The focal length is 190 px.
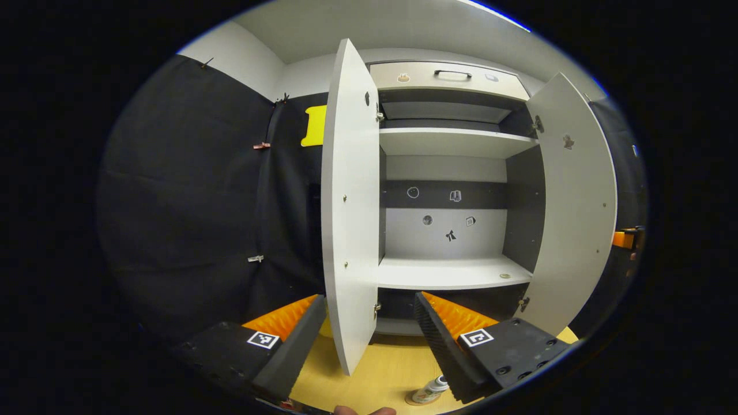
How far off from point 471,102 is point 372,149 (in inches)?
16.83

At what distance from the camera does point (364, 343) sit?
34.6 cm

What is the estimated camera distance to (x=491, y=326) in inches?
2.57

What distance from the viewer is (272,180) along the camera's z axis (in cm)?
96.0

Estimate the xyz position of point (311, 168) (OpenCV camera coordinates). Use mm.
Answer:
(-317, -267, 968)

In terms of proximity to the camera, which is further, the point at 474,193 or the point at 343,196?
the point at 474,193

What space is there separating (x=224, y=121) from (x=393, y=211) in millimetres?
985

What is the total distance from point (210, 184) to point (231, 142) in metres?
0.283

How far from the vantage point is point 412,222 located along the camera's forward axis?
2.265 feet

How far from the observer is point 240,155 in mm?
776

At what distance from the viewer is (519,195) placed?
49.1 cm

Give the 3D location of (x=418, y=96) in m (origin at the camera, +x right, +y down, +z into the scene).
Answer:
(0.162, -0.414, 0.471)

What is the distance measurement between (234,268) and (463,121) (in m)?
1.302

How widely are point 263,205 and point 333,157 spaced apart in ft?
2.976

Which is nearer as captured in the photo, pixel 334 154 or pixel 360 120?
pixel 334 154

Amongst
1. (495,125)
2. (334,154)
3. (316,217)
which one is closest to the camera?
(334,154)

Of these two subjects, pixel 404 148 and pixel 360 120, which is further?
pixel 404 148

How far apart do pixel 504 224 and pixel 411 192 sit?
1.396ft

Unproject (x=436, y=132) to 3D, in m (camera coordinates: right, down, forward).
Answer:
(0.185, -0.236, 0.432)

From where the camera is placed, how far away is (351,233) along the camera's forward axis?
0.878 ft

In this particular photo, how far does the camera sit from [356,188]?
28.6 centimetres

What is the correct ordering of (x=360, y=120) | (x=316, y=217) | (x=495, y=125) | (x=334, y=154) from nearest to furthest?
(x=334, y=154) < (x=360, y=120) < (x=495, y=125) < (x=316, y=217)

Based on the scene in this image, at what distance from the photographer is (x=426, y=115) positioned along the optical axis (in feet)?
1.999
